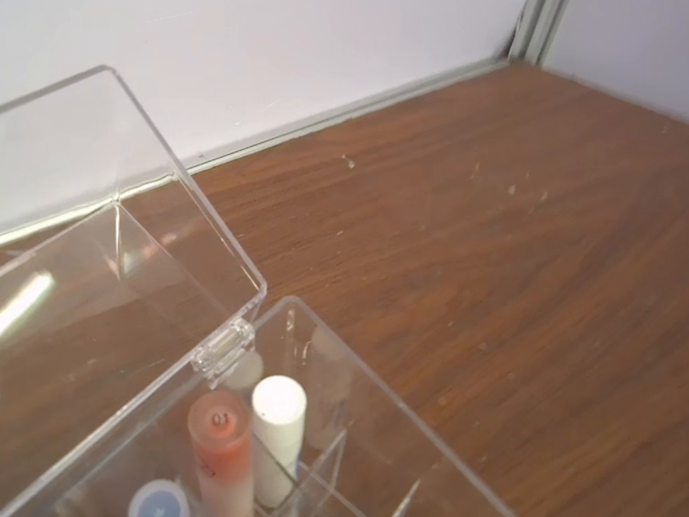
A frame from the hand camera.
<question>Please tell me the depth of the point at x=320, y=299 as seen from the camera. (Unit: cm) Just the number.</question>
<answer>29.4</answer>
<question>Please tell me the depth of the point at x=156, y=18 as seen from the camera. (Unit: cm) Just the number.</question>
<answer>33.6</answer>
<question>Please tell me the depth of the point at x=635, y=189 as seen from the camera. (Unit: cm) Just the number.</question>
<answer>42.0</answer>
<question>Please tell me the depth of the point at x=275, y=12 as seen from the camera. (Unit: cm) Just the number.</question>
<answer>39.9</answer>
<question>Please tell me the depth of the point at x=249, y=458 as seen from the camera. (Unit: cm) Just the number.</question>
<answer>13.9</answer>
